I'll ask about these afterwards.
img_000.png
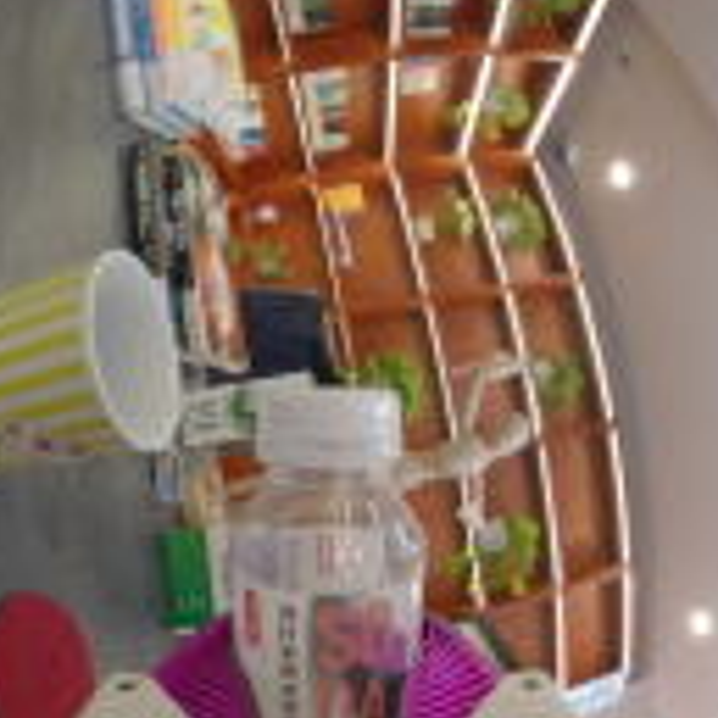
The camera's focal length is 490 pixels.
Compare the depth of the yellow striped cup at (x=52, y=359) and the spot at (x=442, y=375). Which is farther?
The spot at (x=442, y=375).
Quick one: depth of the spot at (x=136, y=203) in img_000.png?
Roughly 0.40 metres.
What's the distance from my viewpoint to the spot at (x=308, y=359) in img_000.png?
Roughly 1.09 metres.
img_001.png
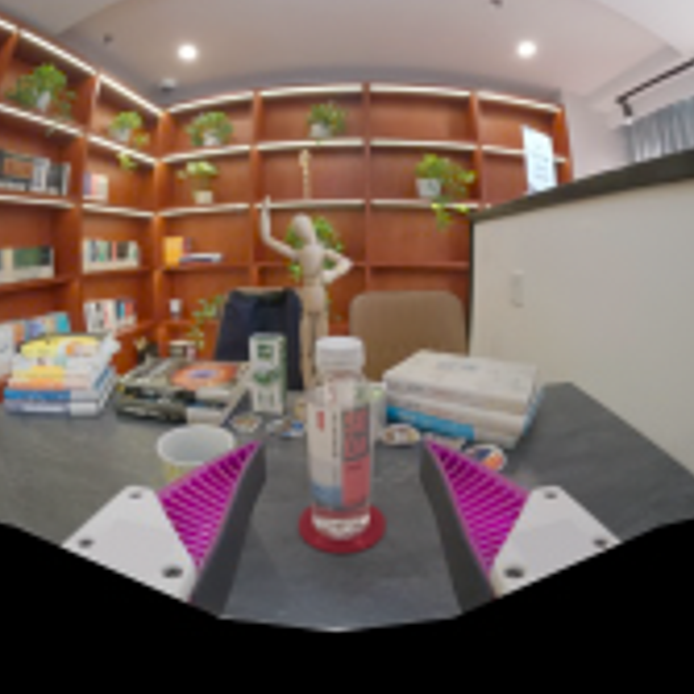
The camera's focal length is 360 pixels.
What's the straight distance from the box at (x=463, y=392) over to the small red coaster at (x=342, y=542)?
Roughly 0.28 metres.
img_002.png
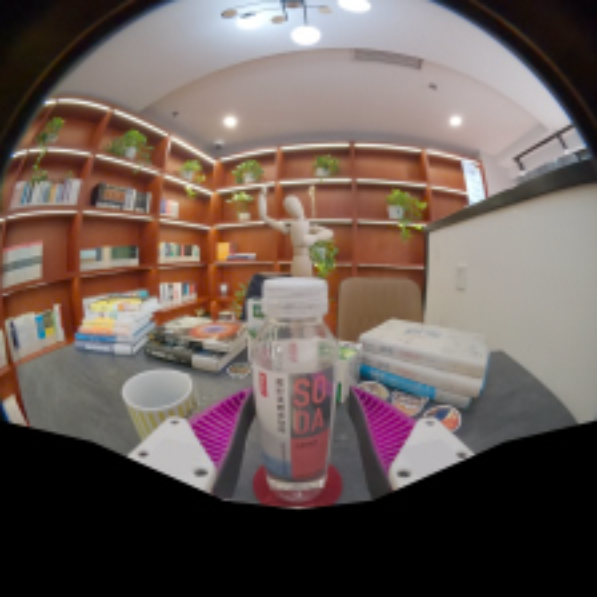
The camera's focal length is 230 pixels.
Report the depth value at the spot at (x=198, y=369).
Roughly 0.42 metres.
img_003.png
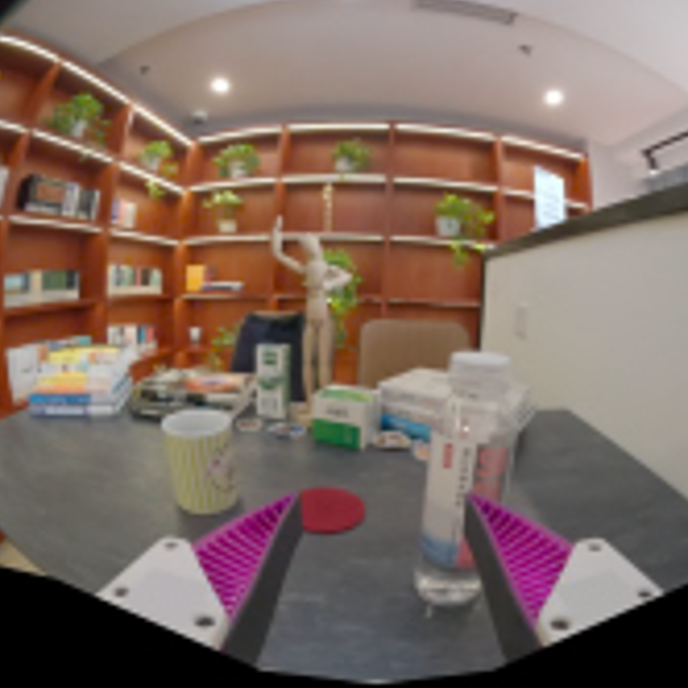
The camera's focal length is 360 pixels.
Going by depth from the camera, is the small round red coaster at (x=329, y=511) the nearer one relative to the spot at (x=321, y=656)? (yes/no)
No.
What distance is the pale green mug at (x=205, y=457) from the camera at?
Roughly 0.33 metres.
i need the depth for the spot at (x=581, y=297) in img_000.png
Roughly 2.40 metres.
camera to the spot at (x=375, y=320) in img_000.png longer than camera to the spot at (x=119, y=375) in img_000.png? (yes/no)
Yes.
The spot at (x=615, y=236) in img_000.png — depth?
Roughly 2.25 metres.
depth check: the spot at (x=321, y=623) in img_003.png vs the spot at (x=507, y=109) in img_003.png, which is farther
The spot at (x=507, y=109) in img_003.png.
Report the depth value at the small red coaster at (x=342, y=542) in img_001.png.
Roughly 0.32 metres.
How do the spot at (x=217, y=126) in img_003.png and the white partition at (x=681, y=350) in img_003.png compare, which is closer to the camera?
The white partition at (x=681, y=350) in img_003.png.
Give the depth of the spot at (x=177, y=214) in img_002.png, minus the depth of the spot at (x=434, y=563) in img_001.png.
1.73 metres.
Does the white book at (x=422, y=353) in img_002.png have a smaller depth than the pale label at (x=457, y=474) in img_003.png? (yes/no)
No.
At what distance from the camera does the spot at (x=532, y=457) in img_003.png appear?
Roughly 0.47 metres.
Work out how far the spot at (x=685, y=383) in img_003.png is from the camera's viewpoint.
Roughly 0.32 metres.
